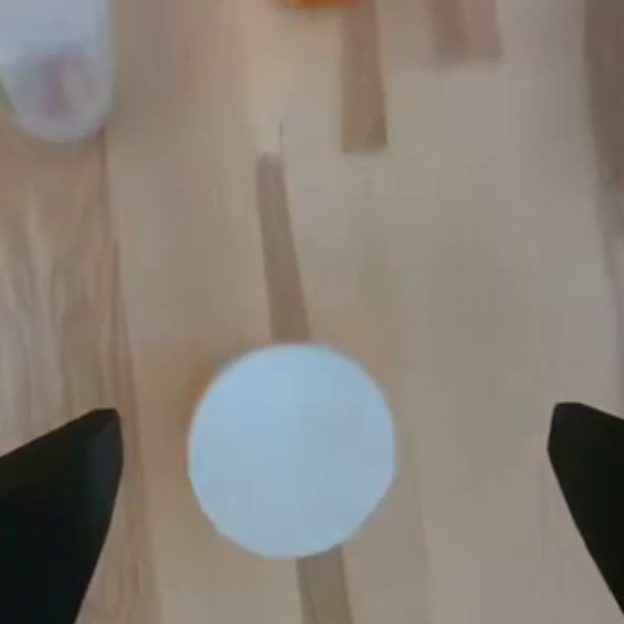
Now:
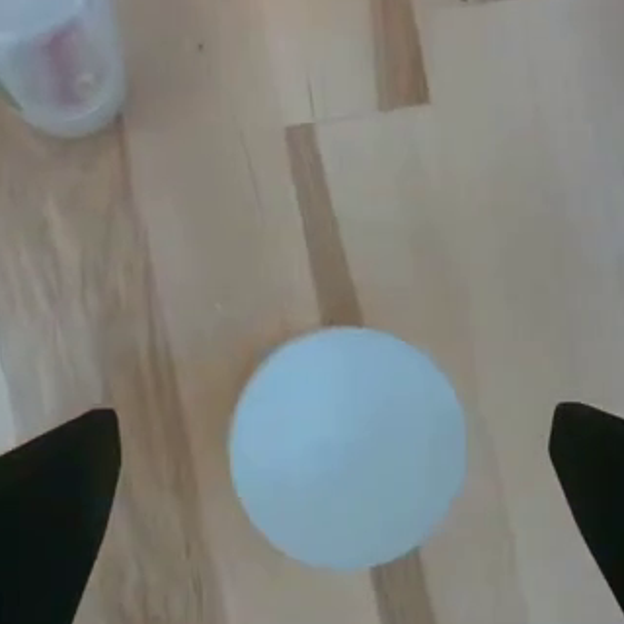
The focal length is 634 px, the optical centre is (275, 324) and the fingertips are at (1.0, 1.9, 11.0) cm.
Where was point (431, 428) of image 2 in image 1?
[369, 433]
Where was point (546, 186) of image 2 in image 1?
[482, 234]
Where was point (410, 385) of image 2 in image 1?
[355, 396]
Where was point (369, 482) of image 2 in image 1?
[312, 476]
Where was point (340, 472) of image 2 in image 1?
[287, 467]
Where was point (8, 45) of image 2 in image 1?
[16, 56]
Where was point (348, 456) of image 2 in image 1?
[295, 454]
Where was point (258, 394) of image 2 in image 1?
[219, 397]
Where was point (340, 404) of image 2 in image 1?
[293, 409]
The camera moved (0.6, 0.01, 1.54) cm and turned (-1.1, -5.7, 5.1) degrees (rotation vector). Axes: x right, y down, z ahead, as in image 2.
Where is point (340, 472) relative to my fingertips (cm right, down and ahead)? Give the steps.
In image 1: (287, 467)
Lens distortion: small
Corrected for the turn = (287, 467) rotated by (1.1, 5.7, -5.1) degrees = (362, 451)
Parallax in x = 362 − 340 = 22 px
Pixels from centre = 362 − 275 = 87 px
Depth = (focal length × move right − pixels from centre × move ahead) / parallax = (634 × 0.6 − 87 × 1.54) / 22 = (380.4 − 133.98) / 22 = 246.42 / 22 = 11.2 cm
Right of the camera = (x − centre x) × depth / focal length = (340 − 275) × 11.2 / 634 = 1.1 cm
Down from the camera = (y − centre y) × depth / focal length = (472 − 324) × 11.2 / 634 = 2.6 cm
Offset = (right, down, depth) − fingertips = (1.1, 2.6, 11.2) − (1.0, 1.9, 11.0) = (0.1, 0.7, 0.2) cm
Would closing now pinch that exact spot? yes
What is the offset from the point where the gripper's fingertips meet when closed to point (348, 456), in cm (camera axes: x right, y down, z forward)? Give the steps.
In image 1: (295, 454)
Lens distortion: small
Corrected for the turn = (295, 454) rotated by (1.1, 5.7, -5.1) degrees = (369, 437)
Parallax in x = 369 − 348 = 21 px
Pixels from centre = 369 − 275 = 94 px
Depth = (focal length × move right − pixels from centre × move ahead) / parallax = (634 × 0.6 − 94 × 1.54) / 21 = (380.4 − 144.76) / 21 = 235.64 / 21 = 11.2 cm
Right of the camera = (x − centre x) × depth / focal length = (348 − 275) × 11.2 / 634 = 1.3 cm
Down from the camera = (y − centre y) × depth / focal length = (456 − 324) × 11.2 / 634 = 2.3 cm
Offset = (right, down, depth) − fingertips = (1.3, 2.3, 11.2) − (1.0, 1.9, 11.0) = (0.3, 0.4, 0.2) cm
Would closing now pinch that exact spot? yes
